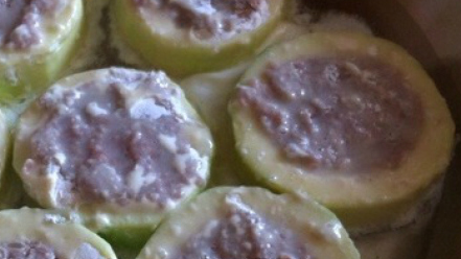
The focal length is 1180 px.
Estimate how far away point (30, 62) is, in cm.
37.4
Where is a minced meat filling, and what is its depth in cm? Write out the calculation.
Position in the image: (337, 112)
Edge pixels: (236, 95), (420, 126)
Size in the image = √((420 − 236)² + (126 − 95)²) = 187 px
Real size ≈ 5.7 cm
Distance from the camera = focal length × real size ÷ size in the image = 1180 × 5.7 ÷ 187 = 36.0 cm
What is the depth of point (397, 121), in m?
0.357
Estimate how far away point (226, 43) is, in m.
0.374
